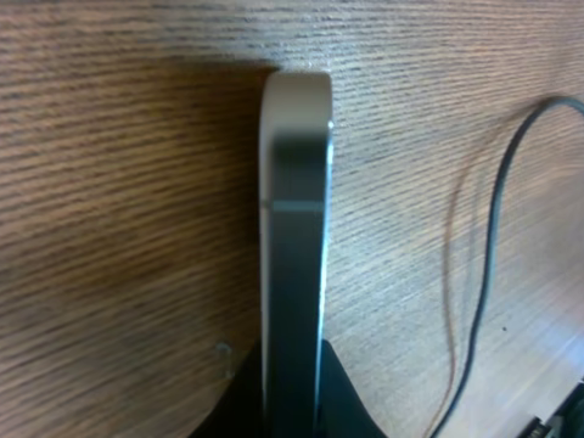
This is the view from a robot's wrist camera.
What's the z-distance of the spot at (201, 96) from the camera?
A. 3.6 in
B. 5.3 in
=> A.
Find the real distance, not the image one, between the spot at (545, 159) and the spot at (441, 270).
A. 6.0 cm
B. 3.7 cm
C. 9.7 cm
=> C.
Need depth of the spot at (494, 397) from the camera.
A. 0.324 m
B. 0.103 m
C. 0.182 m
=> A.
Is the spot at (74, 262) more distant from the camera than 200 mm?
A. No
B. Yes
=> A.
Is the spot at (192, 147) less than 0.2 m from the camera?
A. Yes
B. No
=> A.
